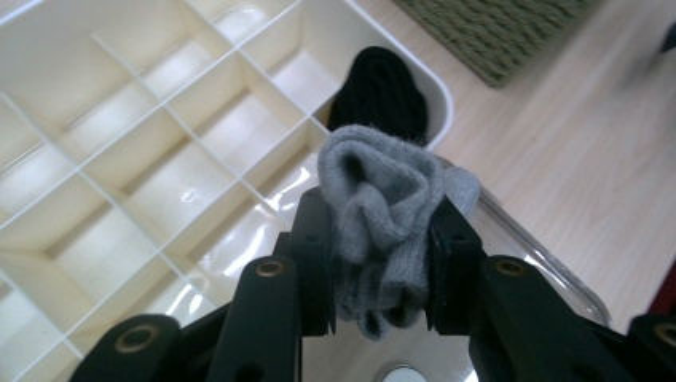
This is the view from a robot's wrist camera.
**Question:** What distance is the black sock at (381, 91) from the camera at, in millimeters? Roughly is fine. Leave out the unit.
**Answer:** 187

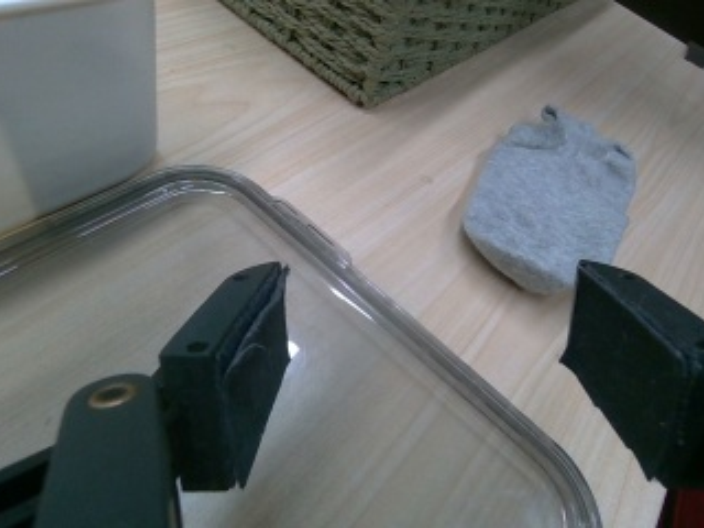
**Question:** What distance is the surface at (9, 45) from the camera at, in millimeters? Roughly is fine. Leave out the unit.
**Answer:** 119

